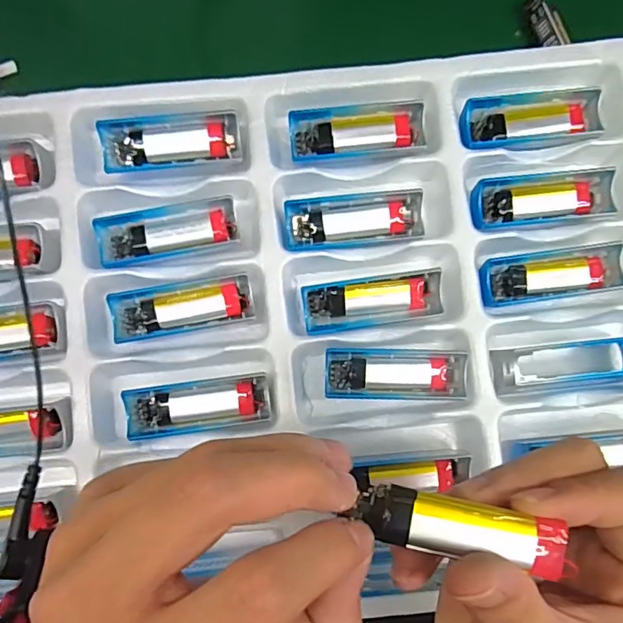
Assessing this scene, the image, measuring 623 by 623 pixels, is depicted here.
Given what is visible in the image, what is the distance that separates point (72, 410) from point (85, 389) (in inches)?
0.53

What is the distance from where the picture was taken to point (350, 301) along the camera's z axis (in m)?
0.304

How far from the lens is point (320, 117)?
324 millimetres

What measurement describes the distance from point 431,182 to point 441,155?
0.056ft

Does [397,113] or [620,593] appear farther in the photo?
[397,113]

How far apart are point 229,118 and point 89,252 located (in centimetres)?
11.2

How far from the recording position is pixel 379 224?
1.032ft

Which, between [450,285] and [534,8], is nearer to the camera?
[450,285]

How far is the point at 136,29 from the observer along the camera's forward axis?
3.410 feet

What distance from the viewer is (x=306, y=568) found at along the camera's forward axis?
11.9 cm

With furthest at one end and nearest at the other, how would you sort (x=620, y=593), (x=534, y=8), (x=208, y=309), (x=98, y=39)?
(x=98, y=39) > (x=534, y=8) > (x=208, y=309) > (x=620, y=593)

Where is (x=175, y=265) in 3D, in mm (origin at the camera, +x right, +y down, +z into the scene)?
(-80, -25, 315)

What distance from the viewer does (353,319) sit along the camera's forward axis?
306 mm

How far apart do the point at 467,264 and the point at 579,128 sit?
0.108 metres

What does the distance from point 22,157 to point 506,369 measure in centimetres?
30.5

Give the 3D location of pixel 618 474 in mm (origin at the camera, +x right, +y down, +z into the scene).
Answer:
(99, 52, 161)

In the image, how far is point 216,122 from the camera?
323 millimetres

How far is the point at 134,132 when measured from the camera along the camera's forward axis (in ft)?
1.057

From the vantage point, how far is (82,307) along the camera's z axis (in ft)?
0.989

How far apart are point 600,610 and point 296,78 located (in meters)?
0.305

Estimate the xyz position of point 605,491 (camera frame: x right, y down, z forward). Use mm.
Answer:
(91, 56, 154)

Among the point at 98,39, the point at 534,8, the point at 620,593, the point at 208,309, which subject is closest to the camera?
the point at 620,593

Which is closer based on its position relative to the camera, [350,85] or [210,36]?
[350,85]
